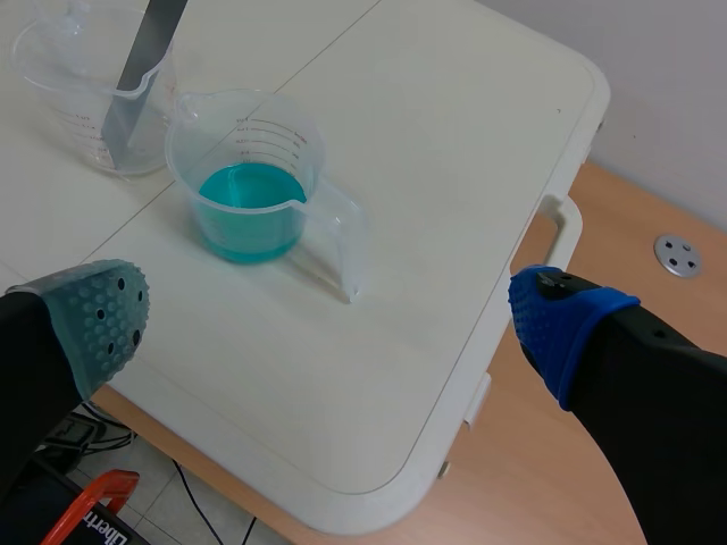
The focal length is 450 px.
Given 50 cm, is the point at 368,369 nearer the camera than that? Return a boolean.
true

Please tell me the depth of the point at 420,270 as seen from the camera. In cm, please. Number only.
35

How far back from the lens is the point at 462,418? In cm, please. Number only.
31

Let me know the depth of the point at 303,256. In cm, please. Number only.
34

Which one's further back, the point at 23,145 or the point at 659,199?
point at 659,199

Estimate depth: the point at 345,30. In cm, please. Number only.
46

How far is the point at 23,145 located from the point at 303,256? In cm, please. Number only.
23

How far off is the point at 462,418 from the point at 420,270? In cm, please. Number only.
11

